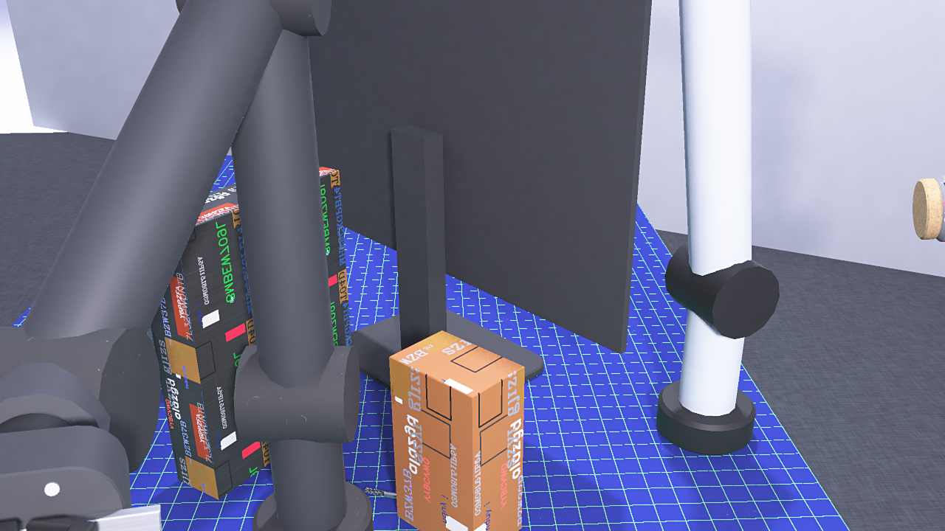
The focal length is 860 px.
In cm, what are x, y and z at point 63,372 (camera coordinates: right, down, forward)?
(-19.2, 5.1, 40.3)

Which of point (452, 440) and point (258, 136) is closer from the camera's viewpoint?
point (258, 136)

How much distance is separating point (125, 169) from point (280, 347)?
20.3 cm

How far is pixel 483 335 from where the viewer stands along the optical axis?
105.2cm

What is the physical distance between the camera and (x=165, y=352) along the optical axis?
0.75 m

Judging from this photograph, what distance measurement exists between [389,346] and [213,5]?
58.8 centimetres

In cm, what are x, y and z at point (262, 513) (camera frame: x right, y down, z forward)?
(-17.5, 20.7, 71.5)

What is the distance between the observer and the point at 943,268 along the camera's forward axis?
3.22 metres

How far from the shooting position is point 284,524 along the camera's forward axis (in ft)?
2.28

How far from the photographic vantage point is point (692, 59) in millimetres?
704

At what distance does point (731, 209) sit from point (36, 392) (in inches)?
22.56

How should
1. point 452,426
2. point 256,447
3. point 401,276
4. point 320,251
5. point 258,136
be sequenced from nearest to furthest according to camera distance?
point 258,136 → point 320,251 → point 452,426 → point 256,447 → point 401,276

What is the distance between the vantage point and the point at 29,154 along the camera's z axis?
483.3 cm

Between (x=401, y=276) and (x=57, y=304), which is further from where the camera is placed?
(x=401, y=276)

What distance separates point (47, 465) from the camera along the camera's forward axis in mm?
305

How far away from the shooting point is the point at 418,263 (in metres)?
0.94

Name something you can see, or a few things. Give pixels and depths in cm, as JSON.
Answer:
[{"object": "monitor", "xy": [488, 158], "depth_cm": 84.5}, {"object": "bolt", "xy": [380, 493], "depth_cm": 78.5}]

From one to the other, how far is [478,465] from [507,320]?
44.8 cm
